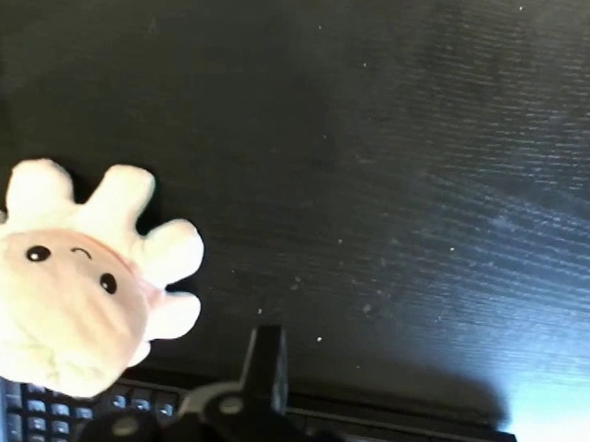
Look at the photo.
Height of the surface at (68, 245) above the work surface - 5.9 centimeters
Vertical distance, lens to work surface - 38.2 centimeters
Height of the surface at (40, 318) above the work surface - 10.2 centimeters
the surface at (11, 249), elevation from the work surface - 7.4 centimeters
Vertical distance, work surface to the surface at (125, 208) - 2.1 centimeters
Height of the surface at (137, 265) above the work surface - 3.5 centimeters
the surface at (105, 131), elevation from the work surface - 0.0 centimeters
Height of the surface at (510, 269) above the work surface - 0.0 centimeters
